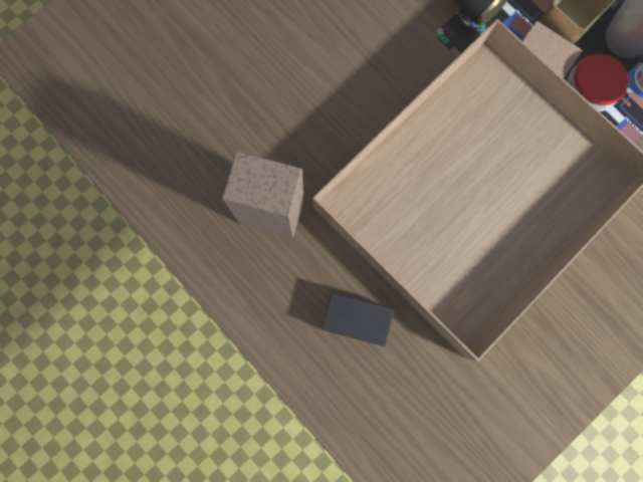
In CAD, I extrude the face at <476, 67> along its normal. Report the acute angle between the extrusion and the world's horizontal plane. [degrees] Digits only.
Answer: 90
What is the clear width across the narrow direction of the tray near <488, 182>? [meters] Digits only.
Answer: 0.318
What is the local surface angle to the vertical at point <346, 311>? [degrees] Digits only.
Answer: 90
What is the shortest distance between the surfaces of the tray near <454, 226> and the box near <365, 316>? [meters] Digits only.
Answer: 0.027
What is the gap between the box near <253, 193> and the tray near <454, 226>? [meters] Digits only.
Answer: 0.016
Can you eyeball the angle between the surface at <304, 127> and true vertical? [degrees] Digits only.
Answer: 90
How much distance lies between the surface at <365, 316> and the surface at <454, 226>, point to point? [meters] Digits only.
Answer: 0.199
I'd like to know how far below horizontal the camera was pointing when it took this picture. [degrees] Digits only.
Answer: 82
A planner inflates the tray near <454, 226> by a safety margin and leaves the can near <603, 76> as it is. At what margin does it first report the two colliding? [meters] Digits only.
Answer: 0.021
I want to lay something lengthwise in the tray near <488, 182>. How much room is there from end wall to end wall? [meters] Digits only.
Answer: 0.385
